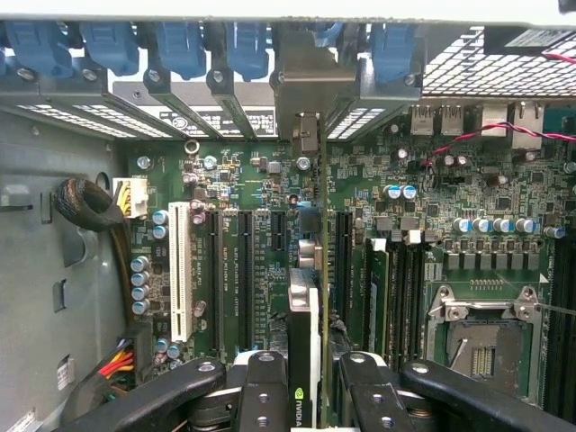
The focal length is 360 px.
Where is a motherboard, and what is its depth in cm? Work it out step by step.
Position in the image: (441, 238)
Edges: (132, 232), (552, 266)
Size in the image = sqrt((552 - 132)^2 + (266 - 232)^2) = 421 px
Real size: about 27.3 cm
Distance = focal length * real size / size in the image = 360 * 27.3 / 421 = 23.3 cm
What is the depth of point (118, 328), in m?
0.224
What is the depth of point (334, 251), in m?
0.226
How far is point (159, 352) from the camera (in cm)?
22.5
